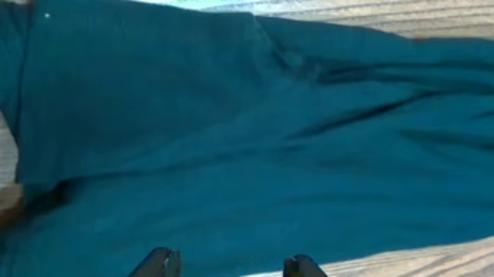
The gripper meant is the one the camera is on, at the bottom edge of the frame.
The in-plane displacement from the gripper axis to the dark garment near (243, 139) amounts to 6mm to the right and 71mm down.
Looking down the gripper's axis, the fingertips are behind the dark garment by 177mm.
